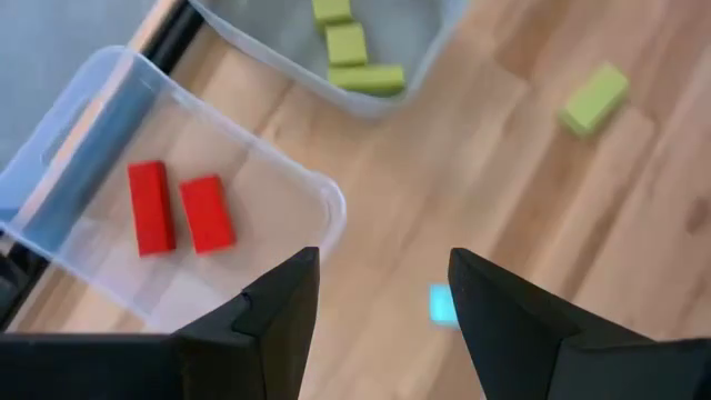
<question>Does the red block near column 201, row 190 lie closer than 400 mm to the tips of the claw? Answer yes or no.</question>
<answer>Yes</answer>
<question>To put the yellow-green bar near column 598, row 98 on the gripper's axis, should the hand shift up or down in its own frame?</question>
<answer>Up</answer>
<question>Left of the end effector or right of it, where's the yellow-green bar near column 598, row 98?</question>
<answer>Right</answer>
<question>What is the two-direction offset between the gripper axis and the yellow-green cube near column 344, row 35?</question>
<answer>Left 2.2 cm, up 8.5 cm</answer>
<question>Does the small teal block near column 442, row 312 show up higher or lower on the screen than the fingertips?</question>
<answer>Lower</answer>
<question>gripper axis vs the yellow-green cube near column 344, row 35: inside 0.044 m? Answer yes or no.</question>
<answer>No</answer>
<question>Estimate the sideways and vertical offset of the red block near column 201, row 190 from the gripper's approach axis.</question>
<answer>Left 13.7 cm, down 3.4 cm</answer>
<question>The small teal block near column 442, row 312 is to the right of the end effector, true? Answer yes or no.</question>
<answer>Yes</answer>
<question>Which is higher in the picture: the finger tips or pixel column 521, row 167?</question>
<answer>Pixel column 521, row 167</answer>
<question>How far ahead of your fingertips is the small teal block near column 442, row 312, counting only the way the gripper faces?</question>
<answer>15.6 cm</answer>
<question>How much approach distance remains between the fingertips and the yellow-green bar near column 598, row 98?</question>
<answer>23.2 cm</answer>
